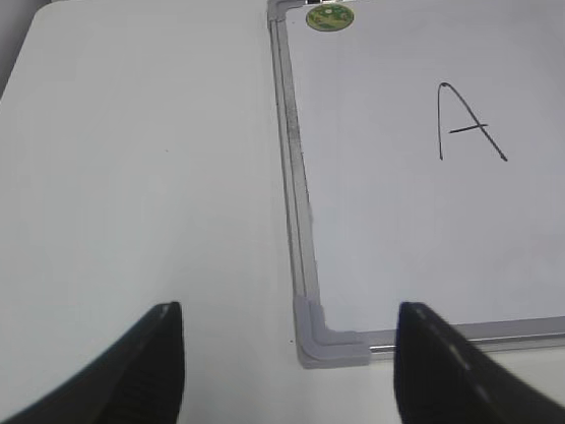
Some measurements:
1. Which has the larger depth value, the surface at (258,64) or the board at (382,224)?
The surface at (258,64).
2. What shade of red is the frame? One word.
Grey
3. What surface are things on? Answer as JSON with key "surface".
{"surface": "plain white surface"}
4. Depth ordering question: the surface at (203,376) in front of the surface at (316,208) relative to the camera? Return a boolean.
True
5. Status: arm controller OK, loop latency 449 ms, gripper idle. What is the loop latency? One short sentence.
The loop latency is 449 ms.
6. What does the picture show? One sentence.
A grey-framed whiteboard with a black letter A drawn on it lies on a white surface, with a small green and yellow object at its top edge and blurry dark gripper tips at the bottom of the view.
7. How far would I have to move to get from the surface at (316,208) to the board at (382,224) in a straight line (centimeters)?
Approximately 5.6 cm.
